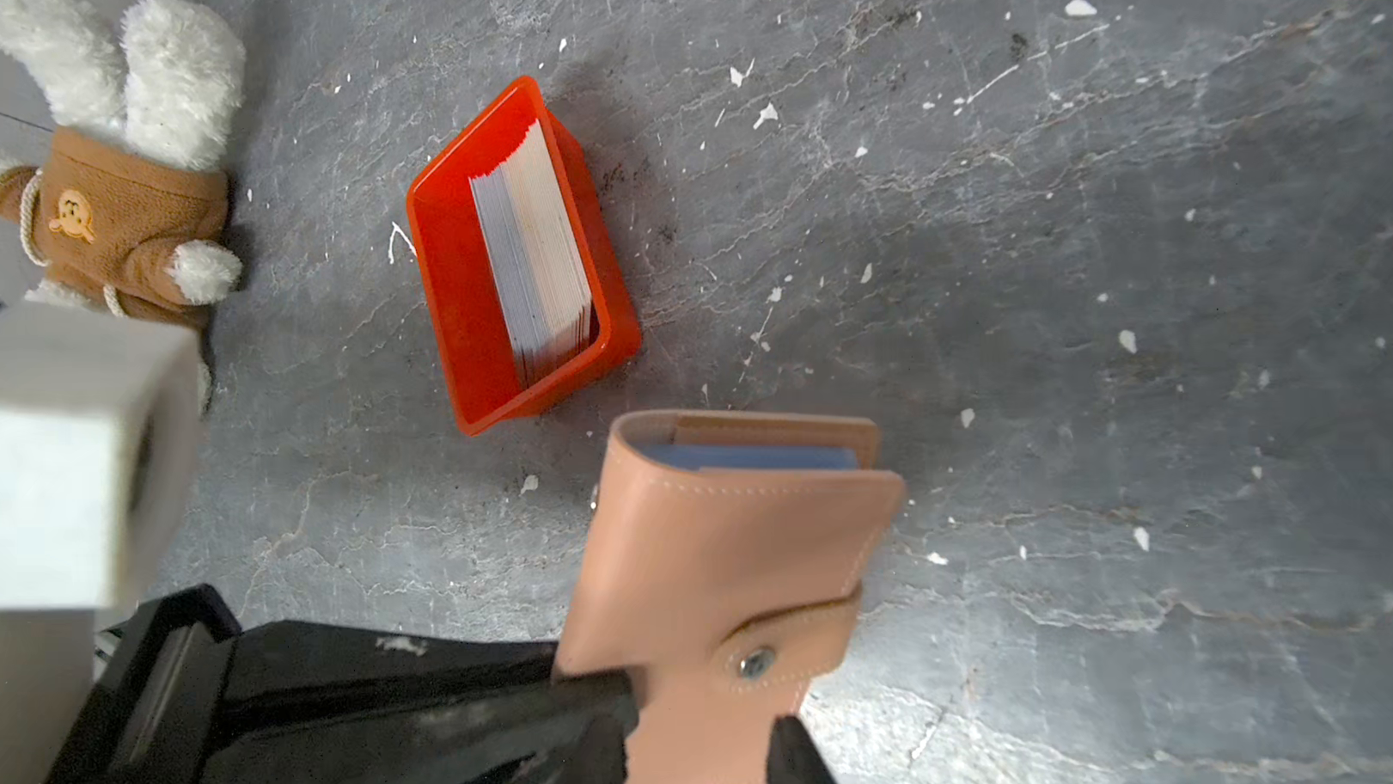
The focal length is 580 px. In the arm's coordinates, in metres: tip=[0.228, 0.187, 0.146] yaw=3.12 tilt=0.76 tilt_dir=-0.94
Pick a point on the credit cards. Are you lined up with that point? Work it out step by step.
Credit cards: pixel (536, 253)
Where the gripper would land if lowered vertically: (810, 647)
Gap right in the picture ~ -0.128 m
Gap up in the picture ~ 0.131 m
Picture right, in the arm's axes = (cos(yaw), sin(yaw)) = (cos(3.12), sin(3.12)) = (-1.000, 0.022)
Picture up, in the arm's axes = (-sin(yaw), cos(yaw)) = (-0.022, -1.000)
Move = gap right * picture right + gap up * picture up = -0.128 * (-1.000, 0.022) + 0.131 * (-0.022, -1.000) = (0.125, -0.134) m
Goal = tip + move = (0.228, 0.187) + (0.125, -0.134) = (0.353, 0.053) m
Distance to move = sqrt(0.125**2 + (-0.134)**2) = 0.183 m
Lined up (within 0.02 m)? 0.183 >= 0.02, so no
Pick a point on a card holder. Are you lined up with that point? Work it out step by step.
Card holder: pixel (738, 575)
Where the gripper would land if lowered vertically: (810, 647)
Gap right in the picture ~ -0.006 m
Gap up in the picture ~ 0.021 m
Picture right, in the arm's axes = (cos(yaw), sin(yaw)) = (cos(3.12), sin(3.12)) = (-1.000, 0.022)
Picture up, in the arm's axes = (-sin(yaw), cos(yaw)) = (-0.022, -1.000)
Move = gap right * picture right + gap up * picture up = -0.006 * (-1.000, 0.022) + 0.021 * (-0.022, -1.000) = (0.006, -0.021) m
Goal = tip + move = (0.228, 0.187) + (0.006, -0.021) = (0.234, 0.166) m
Distance to move = sqrt(0.006**2 + (-0.021)**2) = 0.022 m
Lined up (within 0.02 m)? 0.022 >= 0.02, so no
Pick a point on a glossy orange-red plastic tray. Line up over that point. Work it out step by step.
Glossy orange-red plastic tray: pixel (450, 287)
Where the gripper would land if lowered vertically: (810, 647)
Gap right in the picture ~ -0.196 m
Gap up in the picture ~ 0.130 m
Picture right, in the arm's axes = (cos(yaw), sin(yaw)) = (cos(3.12), sin(3.12)) = (-1.000, 0.022)
Picture up, in the arm's axes = (-sin(yaw), cos(yaw)) = (-0.022, -1.000)
Move = gap right * picture right + gap up * picture up = -0.196 * (-1.000, 0.022) + 0.130 * (-0.022, -1.000) = (0.193, -0.134) m
Goal = tip + move = (0.228, 0.187) + (0.193, -0.134) = (0.421, 0.053) m
Distance to move = sqrt(0.193**2 + (-0.134)**2) = 0.235 m
Lined up before moving (within 0.02 m)? 0.235 >= 0.02, so no
